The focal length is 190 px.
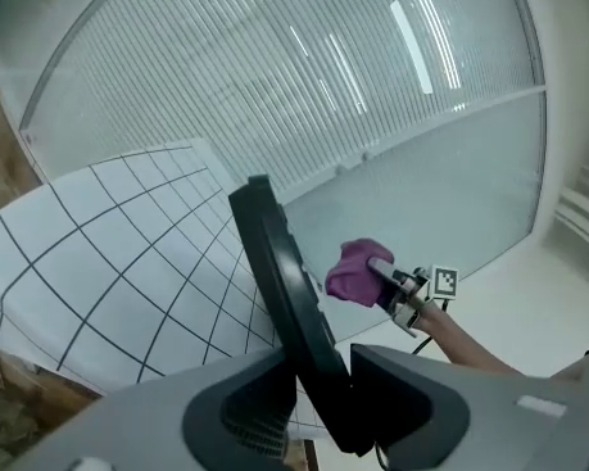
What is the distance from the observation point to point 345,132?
61.1 cm

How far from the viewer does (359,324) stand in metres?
1.206

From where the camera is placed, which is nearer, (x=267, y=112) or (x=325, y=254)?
(x=267, y=112)

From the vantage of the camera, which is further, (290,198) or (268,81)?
(290,198)

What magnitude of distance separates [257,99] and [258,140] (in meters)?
0.131

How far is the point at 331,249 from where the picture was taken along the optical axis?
86.0cm

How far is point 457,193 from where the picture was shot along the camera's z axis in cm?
72.2

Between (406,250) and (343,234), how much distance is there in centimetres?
37.4

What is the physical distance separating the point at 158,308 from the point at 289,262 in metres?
0.211

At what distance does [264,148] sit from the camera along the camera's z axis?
63.5 centimetres

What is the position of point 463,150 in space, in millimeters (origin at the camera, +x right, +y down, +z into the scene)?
(715, -392, 619)

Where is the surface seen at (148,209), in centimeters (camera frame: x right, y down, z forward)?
(-22.3, -4.1, 26.8)

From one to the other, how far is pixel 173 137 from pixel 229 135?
0.196 meters

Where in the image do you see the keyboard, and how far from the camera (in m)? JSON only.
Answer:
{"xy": [281, 297], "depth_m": 0.089}

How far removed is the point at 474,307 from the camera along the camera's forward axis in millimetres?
909

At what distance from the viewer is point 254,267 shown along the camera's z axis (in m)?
0.094

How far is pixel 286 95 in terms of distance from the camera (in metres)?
0.553

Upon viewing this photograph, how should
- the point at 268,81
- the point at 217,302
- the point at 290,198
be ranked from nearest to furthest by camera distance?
the point at 217,302 → the point at 268,81 → the point at 290,198
